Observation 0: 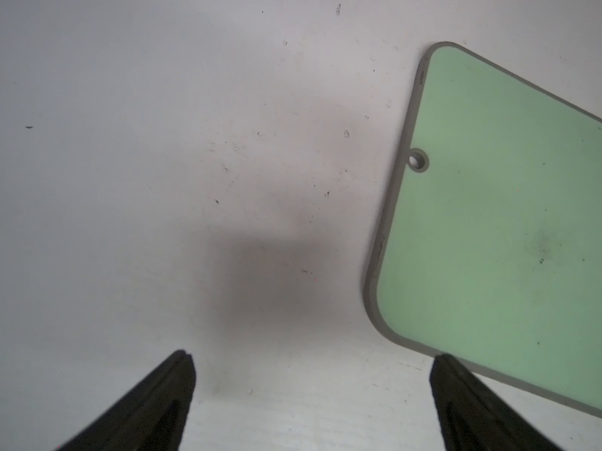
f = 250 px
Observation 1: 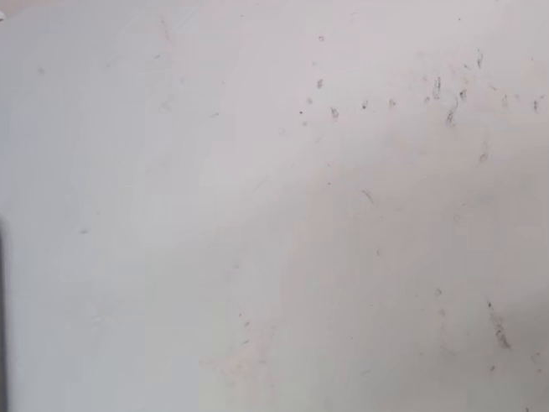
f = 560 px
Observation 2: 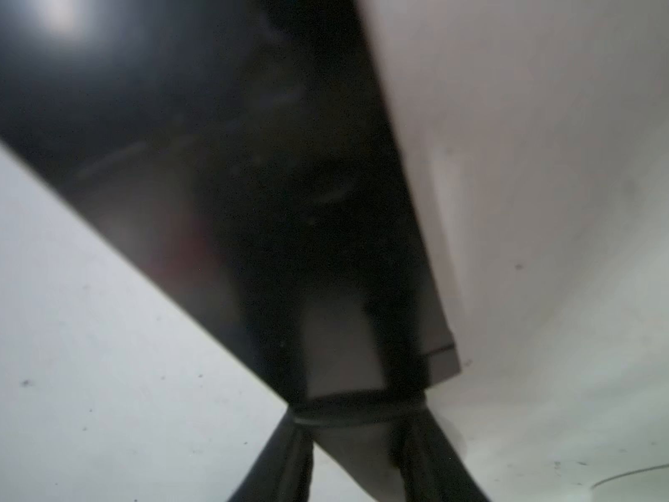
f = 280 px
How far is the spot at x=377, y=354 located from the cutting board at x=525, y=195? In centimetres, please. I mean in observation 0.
About 16.7 centimeters apart.

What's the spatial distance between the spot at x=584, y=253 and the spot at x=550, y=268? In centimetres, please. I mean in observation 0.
Just about 3.9 centimeters.

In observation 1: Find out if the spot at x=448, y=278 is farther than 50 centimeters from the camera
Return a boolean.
false

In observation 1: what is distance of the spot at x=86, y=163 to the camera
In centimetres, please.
About 38.5 centimeters.

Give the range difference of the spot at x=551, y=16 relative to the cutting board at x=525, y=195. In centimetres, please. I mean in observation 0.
5.6 centimeters more distance.

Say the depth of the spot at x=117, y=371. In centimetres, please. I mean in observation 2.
The spot at x=117, y=371 sits about 8.2 centimeters away.

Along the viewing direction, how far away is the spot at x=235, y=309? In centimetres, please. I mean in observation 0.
Around 15.3 centimeters.

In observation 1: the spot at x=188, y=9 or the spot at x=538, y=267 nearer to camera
The spot at x=538, y=267 is in front.

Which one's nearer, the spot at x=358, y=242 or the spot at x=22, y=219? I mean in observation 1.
The spot at x=358, y=242 is nearer.

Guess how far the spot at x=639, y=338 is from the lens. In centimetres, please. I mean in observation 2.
About 6.9 centimeters.

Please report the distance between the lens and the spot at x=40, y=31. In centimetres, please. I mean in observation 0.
17.2 centimeters from the camera.

